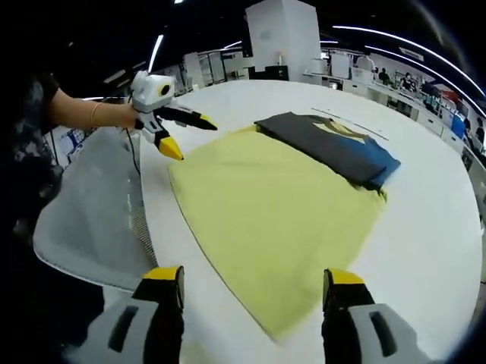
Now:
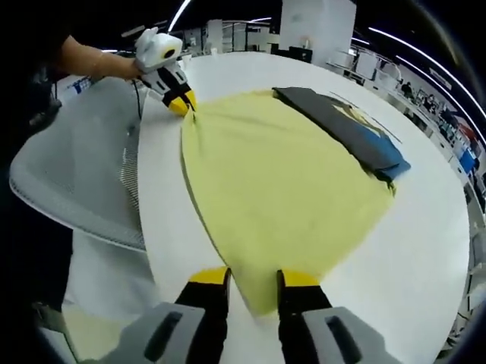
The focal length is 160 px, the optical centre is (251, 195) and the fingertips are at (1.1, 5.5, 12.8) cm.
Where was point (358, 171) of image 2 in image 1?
[345, 188]
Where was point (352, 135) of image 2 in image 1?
[336, 152]
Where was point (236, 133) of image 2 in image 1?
[228, 179]
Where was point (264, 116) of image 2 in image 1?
[251, 155]
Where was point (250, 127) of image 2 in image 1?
[239, 170]
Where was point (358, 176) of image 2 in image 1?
[345, 193]
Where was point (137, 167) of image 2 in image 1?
[146, 217]
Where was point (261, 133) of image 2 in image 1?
[250, 174]
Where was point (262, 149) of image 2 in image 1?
[253, 190]
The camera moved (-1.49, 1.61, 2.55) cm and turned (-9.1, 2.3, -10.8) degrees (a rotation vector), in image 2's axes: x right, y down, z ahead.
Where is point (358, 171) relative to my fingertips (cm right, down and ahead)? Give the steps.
Same point in image 1: (345, 188)
Lens distortion: too large to triangulate
Depth by eye ~ 18.6 cm
Right of the camera ~ 14.9 cm
Down from the camera ~ -3.5 cm
Offset = (right, down, depth) - fingertips = (14.9, -3.5, 18.6) - (1.1, 5.5, 12.8) = (13.8, -9.0, 5.8) cm
Between the fingers? no
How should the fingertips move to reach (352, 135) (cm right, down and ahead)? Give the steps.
Same point in image 1: (336, 152)
Lens distortion: too large to triangulate
Depth by eye ~ 23.7 cm
Right of the camera ~ 18.7 cm
Down from the camera ~ -11.2 cm
Offset = (right, down, depth) - fingertips = (18.7, -11.2, 23.7) - (1.1, 5.5, 12.8) = (17.6, -16.7, 10.9) cm
Between the fingers? no
